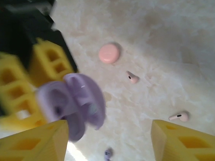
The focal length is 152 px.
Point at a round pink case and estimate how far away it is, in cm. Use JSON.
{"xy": [109, 53], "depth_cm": 34.6}
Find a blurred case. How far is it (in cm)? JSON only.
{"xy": [72, 103], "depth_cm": 11.3}
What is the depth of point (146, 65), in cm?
33.3
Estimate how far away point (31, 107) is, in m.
0.103
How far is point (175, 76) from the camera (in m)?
0.309
